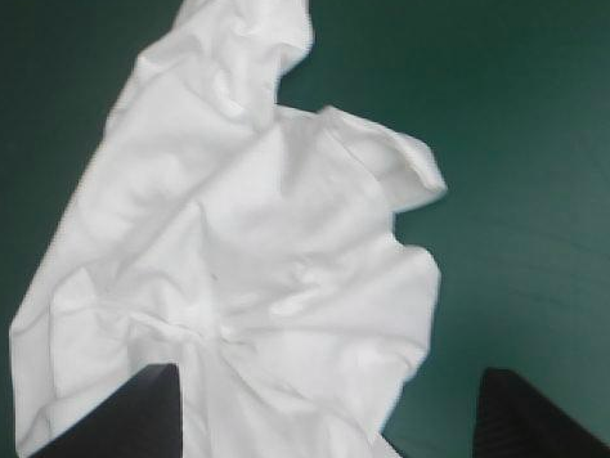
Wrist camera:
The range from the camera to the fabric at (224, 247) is 32.2 centimeters.
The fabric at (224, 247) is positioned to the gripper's left.
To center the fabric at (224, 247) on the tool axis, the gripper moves 5.1 centimeters to the left and 4.2 centimeters down.
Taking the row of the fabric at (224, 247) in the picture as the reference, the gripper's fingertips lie below it.
